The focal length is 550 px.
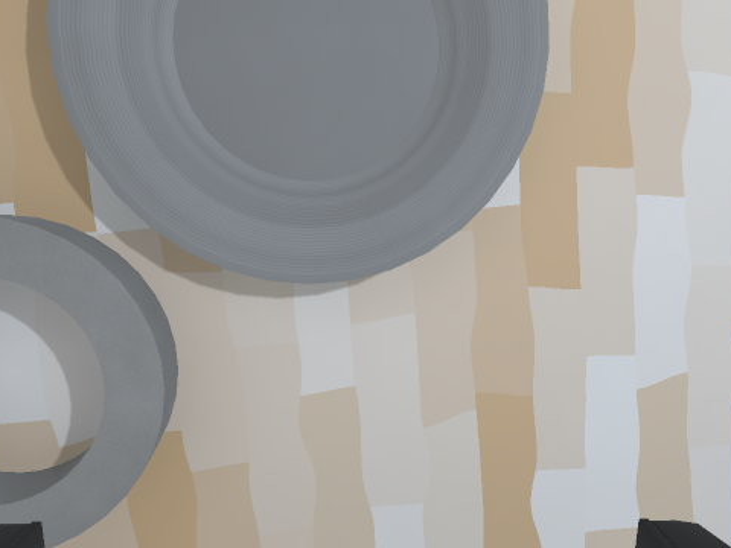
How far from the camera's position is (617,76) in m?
0.217

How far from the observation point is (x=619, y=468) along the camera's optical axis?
0.774ft

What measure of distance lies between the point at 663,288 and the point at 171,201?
0.641ft

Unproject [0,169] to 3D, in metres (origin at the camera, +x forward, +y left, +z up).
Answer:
(0.189, 0.127, 0.036)

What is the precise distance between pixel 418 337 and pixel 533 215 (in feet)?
0.216

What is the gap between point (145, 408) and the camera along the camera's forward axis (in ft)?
0.594

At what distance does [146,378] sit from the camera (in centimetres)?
18.0

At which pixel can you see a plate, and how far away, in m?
(302,121), 0.198 m

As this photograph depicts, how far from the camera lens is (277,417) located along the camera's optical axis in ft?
0.697

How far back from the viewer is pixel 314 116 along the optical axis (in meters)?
0.198

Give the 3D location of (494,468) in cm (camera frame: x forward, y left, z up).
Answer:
(22.8, -5.3, -8.0)

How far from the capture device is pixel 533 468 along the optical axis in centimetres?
23.0

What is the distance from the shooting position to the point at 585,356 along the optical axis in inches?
8.98

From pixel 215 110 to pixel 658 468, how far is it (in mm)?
231

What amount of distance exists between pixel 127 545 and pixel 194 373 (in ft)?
0.237
